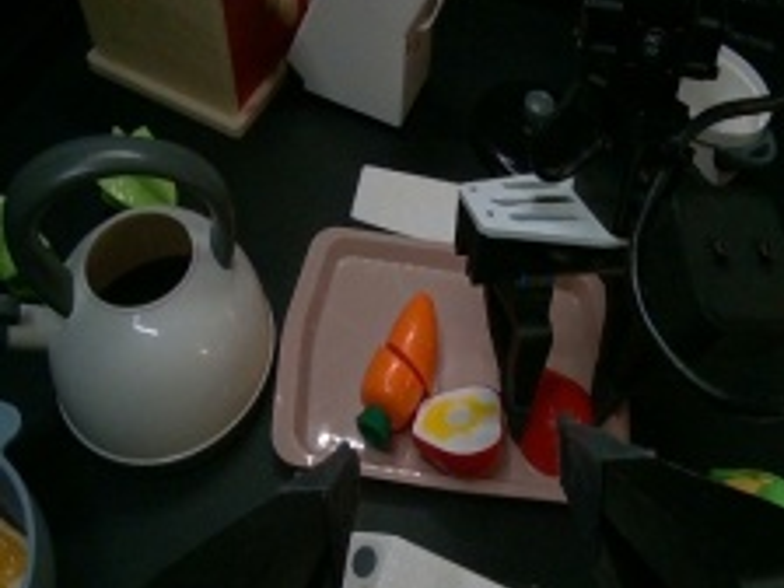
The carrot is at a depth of 31.8 cm.
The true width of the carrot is 3.4 cm.
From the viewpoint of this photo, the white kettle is 26.8 cm away.
